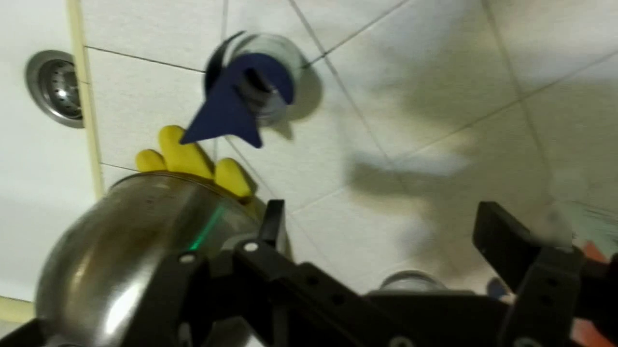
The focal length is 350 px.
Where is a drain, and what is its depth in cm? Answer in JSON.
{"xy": [55, 89], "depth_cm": 46.4}
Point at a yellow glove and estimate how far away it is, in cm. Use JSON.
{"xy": [181, 153], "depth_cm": 30.8}
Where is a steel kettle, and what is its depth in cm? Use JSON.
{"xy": [145, 255], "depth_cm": 23.8}
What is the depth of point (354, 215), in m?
0.340
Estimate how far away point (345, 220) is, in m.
0.344
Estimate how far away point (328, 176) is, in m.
0.320
